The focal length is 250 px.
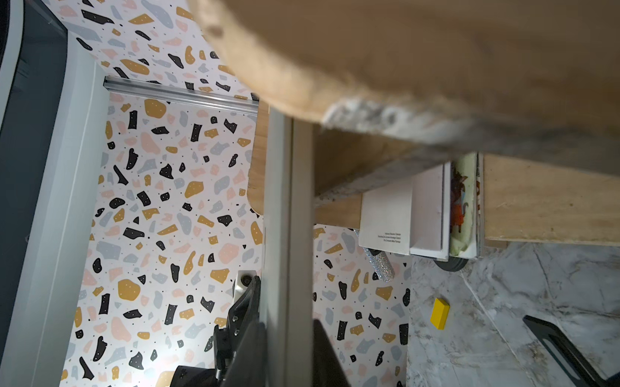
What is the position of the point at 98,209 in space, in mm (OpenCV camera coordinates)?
(-621, 44, 679)

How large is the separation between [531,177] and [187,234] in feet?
2.456

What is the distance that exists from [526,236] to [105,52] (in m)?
0.856

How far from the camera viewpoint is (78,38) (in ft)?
1.750

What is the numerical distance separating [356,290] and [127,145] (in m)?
0.804

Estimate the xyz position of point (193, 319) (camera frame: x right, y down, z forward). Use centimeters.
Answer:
(-33.9, 34.2, 70.1)

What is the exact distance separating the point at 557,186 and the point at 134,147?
2.893 feet

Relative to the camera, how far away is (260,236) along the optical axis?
75.7 centimetres

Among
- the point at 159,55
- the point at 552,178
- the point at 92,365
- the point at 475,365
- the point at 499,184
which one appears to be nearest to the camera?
the point at 552,178

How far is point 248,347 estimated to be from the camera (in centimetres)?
7.7

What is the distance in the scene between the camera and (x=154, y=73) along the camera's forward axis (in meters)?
0.646

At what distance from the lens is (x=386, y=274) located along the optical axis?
1.993ft

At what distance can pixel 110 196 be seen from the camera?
27.04 inches

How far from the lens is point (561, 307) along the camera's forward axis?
408 millimetres

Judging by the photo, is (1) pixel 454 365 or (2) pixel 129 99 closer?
(1) pixel 454 365

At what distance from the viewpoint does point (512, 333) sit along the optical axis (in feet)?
1.547

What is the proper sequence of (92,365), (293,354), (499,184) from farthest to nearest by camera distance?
(92,365) > (499,184) > (293,354)

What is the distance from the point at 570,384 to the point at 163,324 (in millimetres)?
842

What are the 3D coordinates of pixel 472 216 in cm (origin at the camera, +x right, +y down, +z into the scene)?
(17.5, 2.3, 29.2)

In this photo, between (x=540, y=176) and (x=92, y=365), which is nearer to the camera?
(x=540, y=176)

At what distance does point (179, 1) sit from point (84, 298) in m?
0.758

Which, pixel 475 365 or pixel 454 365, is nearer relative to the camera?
pixel 475 365

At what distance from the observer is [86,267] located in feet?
2.175
